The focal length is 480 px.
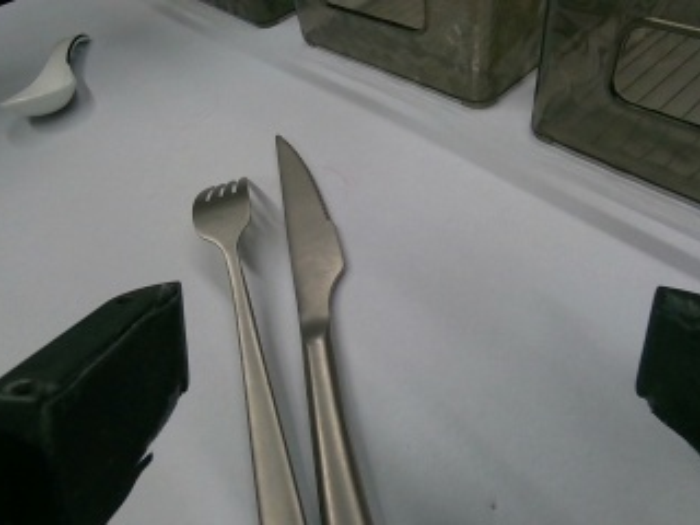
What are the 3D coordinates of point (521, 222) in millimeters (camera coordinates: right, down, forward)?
(68, -16, 186)

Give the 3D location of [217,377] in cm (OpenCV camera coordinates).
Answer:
(-4.6, 4.0, 16.8)

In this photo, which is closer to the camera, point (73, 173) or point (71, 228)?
point (71, 228)

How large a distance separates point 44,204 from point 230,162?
0.101 metres

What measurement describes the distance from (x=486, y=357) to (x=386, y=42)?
181 millimetres

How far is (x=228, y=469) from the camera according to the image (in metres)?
0.147

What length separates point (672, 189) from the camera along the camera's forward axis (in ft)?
0.595

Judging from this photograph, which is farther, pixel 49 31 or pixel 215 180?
pixel 49 31

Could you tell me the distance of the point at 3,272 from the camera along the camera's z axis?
224 millimetres

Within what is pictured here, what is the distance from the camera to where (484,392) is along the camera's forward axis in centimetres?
14.7

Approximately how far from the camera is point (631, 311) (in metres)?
0.154

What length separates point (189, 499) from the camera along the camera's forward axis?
143 millimetres

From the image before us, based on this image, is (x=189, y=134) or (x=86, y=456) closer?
(x=86, y=456)

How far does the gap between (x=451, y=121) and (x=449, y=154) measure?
25 mm

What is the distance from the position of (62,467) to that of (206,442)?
0.101m

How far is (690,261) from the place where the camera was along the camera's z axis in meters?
0.161

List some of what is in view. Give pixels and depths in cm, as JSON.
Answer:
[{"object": "white ceramic spoon", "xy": [47, 82], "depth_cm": 31.1}, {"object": "steel fork", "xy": [252, 329], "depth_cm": 17.4}]

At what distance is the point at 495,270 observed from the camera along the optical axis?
174mm
